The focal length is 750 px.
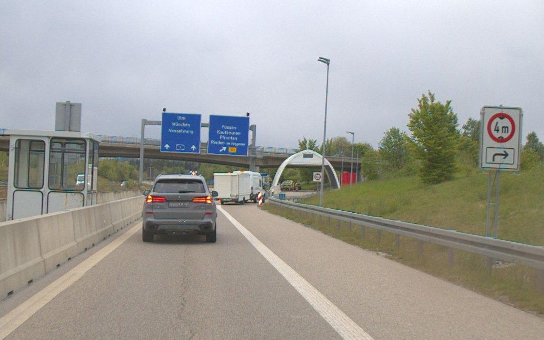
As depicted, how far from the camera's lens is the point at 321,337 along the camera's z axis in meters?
7.75

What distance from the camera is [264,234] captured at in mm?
23737

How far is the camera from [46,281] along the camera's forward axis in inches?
450

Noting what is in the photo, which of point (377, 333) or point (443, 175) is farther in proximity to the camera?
point (443, 175)

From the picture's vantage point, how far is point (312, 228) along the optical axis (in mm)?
27447

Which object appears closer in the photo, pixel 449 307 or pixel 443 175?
pixel 449 307

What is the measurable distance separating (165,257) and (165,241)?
4131 mm

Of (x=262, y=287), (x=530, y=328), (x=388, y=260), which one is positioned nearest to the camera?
(x=530, y=328)

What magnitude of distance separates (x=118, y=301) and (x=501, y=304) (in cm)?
508

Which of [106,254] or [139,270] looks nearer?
[139,270]

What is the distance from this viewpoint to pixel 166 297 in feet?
33.1

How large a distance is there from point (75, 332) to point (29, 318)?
1.04 m

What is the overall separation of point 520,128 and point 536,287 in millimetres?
8488

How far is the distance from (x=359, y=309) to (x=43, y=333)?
3.98 m

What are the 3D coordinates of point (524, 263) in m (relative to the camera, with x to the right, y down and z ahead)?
(3.69, 1.30, 11.23)

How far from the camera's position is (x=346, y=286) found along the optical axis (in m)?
11.6

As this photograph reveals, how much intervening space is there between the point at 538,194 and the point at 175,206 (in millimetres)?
15003

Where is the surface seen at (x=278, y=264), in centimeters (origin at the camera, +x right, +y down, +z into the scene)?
(13, 177, 1481)

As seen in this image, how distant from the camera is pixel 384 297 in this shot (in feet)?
34.4

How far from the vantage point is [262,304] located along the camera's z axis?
9.73 m

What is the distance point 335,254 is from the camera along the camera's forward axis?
16971 mm

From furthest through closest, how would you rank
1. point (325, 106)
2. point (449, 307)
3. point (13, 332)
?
1. point (325, 106)
2. point (449, 307)
3. point (13, 332)

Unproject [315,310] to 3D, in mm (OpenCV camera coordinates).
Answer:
(535, 1647, 9250)
